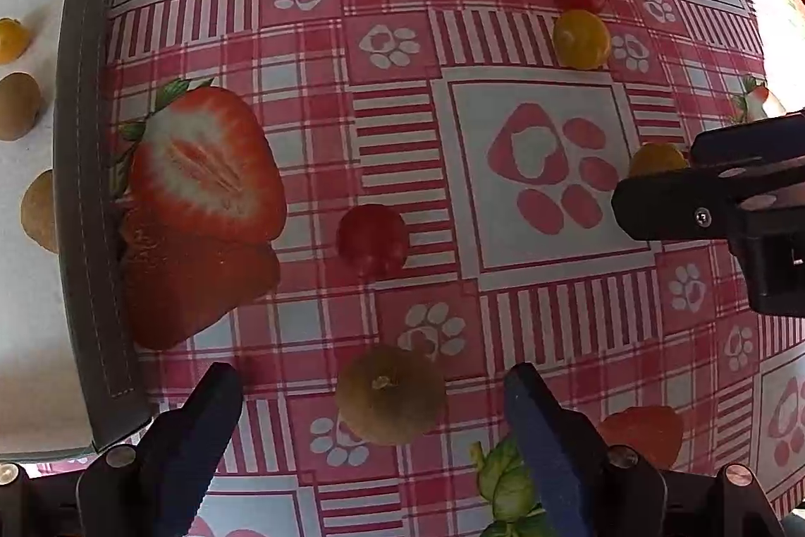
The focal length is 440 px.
Sweeping a ruler's edge bottom-to-top across the picture, which object does it meet first, the brownish-yellow round fruit at [392, 391] or the red tomato at [373, 241]?

the brownish-yellow round fruit

Passing an item from the spot of the brownish-yellow round fruit at [392, 391] to the spot of the yellow tomato at [580, 37], which image direction does it move: right or left?

right

If this photo were flipped horizontally, left to right, would the yellow tomato at [580, 37] be on the right or left side of the brownish-yellow round fruit at [392, 391]?

left

